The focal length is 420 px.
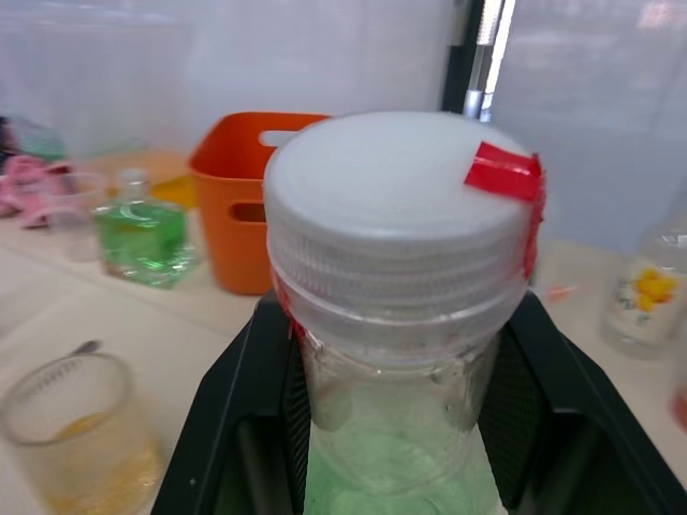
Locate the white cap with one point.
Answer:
(399, 209)

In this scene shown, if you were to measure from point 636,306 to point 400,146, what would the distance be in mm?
428

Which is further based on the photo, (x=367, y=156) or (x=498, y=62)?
(x=498, y=62)

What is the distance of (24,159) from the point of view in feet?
1.959

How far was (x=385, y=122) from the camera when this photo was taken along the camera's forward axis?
0.236 feet

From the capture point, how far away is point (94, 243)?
50.3 cm

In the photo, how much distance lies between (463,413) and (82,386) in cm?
27.4

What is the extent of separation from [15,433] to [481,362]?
265 mm

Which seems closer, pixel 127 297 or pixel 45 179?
pixel 127 297

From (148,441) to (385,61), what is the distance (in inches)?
28.19

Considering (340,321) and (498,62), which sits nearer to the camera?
(340,321)

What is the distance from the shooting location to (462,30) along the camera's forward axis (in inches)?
27.19

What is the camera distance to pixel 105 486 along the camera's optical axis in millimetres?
244

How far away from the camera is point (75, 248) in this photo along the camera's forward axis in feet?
1.656

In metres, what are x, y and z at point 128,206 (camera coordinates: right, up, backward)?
(-0.235, 0.051, -0.454)

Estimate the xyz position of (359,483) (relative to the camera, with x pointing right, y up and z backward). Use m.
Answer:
(0.003, -0.048, -0.087)

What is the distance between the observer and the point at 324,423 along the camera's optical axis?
0.250ft

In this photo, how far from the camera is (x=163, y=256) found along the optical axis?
462 millimetres
